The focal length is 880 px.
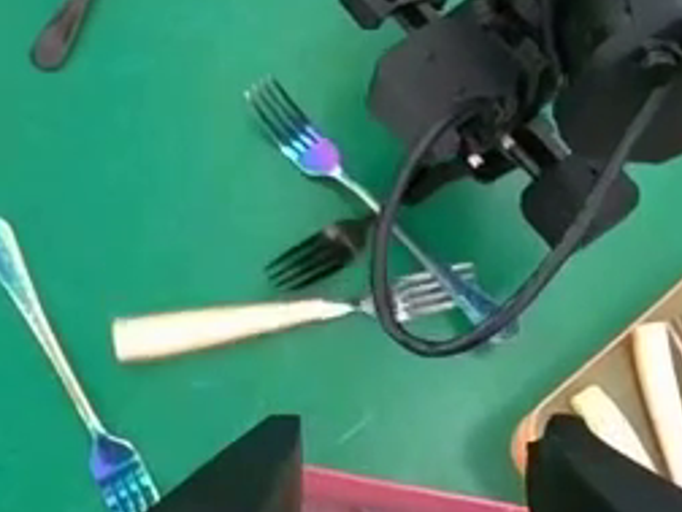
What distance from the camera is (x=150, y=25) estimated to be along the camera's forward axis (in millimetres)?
545

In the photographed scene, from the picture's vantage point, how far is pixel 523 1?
397 mm

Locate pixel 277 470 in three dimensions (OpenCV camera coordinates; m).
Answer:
(-0.006, 0.021, 0.086)

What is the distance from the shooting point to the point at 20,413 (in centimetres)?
46.5

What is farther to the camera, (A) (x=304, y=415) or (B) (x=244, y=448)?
(A) (x=304, y=415)

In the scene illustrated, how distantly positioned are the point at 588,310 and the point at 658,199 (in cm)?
8.7

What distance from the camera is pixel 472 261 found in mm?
517

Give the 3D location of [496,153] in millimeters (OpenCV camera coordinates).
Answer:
(71, -47, 407)

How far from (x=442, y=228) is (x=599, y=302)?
10.2cm

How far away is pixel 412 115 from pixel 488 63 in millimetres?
41

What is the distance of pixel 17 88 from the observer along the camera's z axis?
0.524m

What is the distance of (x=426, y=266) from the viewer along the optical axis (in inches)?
20.19

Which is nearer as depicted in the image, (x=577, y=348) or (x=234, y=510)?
(x=234, y=510)

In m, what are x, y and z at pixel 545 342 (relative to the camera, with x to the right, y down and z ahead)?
(0.118, 0.050, 0.506)

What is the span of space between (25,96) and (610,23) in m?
0.343

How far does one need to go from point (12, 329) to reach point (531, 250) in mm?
300

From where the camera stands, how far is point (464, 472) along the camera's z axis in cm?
47.8

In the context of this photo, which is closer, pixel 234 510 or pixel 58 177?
pixel 234 510

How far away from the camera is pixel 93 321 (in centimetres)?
48.4

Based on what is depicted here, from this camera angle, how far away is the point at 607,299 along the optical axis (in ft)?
1.701

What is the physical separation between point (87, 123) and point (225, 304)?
0.138 meters
